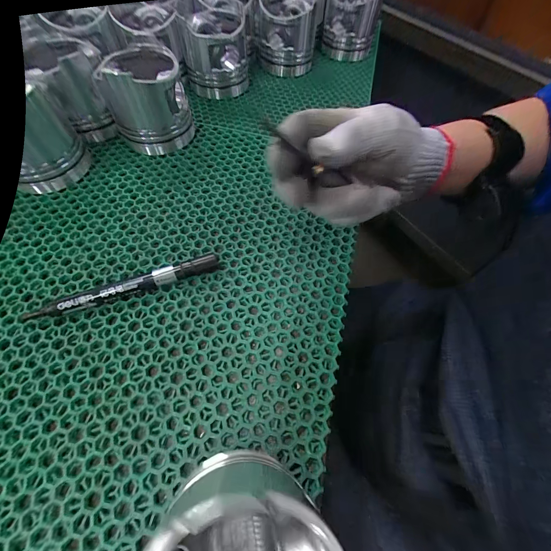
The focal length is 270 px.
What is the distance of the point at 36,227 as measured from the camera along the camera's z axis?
0.277 meters

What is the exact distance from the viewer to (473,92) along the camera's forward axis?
0.964m

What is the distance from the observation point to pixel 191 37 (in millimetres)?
338

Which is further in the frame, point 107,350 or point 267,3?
point 267,3

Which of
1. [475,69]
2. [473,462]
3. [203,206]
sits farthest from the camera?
[475,69]

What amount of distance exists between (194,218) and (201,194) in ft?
0.113

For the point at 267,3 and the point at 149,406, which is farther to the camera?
the point at 267,3

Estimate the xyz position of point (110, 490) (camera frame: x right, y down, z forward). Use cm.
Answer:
(-11.0, 14.3, 17.9)

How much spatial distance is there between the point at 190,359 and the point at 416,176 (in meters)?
0.232

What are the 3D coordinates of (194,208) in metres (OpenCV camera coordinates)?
(-0.089, -0.073, 0.296)

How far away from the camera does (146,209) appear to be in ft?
0.959

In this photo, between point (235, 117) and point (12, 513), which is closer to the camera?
point (12, 513)

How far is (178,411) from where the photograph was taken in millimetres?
205

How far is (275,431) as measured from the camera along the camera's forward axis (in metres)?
0.201

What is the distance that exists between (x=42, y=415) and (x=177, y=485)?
0.113 metres

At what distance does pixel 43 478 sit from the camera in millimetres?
180

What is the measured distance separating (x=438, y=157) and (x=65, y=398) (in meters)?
0.343

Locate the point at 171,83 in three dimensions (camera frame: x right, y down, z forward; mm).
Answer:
(-110, -203, 285)

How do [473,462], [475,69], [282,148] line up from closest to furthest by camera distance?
[282,148] → [473,462] → [475,69]

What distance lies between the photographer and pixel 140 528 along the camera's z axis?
0.562 feet

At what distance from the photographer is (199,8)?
0.387 meters

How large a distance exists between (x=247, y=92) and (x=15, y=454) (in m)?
0.487

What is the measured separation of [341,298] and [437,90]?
1.047 metres
